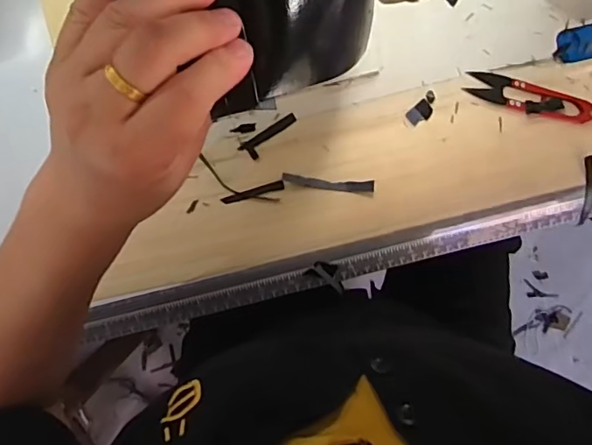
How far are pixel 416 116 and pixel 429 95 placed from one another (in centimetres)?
1.9

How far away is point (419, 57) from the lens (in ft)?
1.375

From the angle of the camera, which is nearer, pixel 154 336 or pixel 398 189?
pixel 398 189

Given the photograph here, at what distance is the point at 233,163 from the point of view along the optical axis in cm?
42.3

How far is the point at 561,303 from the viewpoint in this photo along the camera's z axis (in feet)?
3.926

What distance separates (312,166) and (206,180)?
0.281 ft

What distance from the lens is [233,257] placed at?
426 mm

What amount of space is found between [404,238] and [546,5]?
21.6cm

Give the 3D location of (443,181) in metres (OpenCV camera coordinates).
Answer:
(0.120, -0.033, 0.427)

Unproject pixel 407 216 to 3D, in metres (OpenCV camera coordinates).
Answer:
(0.090, -0.005, 0.426)

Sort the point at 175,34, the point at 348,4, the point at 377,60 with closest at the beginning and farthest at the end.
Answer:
the point at 175,34 → the point at 348,4 → the point at 377,60

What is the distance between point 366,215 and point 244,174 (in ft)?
0.340

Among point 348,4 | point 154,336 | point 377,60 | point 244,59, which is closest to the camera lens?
point 244,59

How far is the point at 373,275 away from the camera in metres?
0.708

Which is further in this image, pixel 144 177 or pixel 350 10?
pixel 350 10

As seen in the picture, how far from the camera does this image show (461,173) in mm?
427

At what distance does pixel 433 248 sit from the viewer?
438 mm

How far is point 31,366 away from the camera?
0.317 metres

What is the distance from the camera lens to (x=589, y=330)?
1.171 metres

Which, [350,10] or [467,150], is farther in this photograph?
[467,150]

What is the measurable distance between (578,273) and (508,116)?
91.9 centimetres

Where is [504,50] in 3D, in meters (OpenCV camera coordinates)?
(0.169, -0.139, 0.425)

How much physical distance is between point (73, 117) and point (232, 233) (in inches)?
8.85
